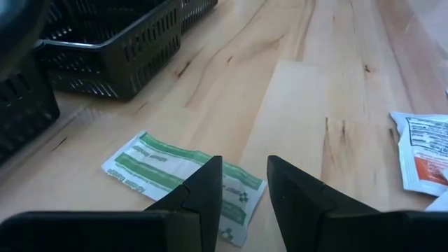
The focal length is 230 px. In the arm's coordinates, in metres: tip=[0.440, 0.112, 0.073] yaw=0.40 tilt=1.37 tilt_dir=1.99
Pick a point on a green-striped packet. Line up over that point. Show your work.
Green-striped packet: at (150, 164)
Where the gripper would land: (247, 186)
Error right in the picture ~ -0.055 m
Error up in the picture ~ 0.018 m
Picture right, in the arm's axes = (cos(yaw), sin(yaw)) = (cos(0.40), sin(0.40)) = (0.921, 0.389)
Picture up, in the arm's axes = (-sin(yaw), cos(yaw)) = (-0.389, 0.921)
Move = error right * picture right + error up * picture up = -0.055 * (0.921, 0.389) + 0.018 * (-0.389, 0.921) = (-0.058, -0.005) m
Target = tip + move = (0.440, 0.112) + (-0.058, -0.005) = (0.382, 0.107) m
Length of the move = sqrt((-0.058)**2 + (-0.005)**2) = 0.058 m
Lined up before moving (within 0.02 m)? 0.058 >= 0.02, so no
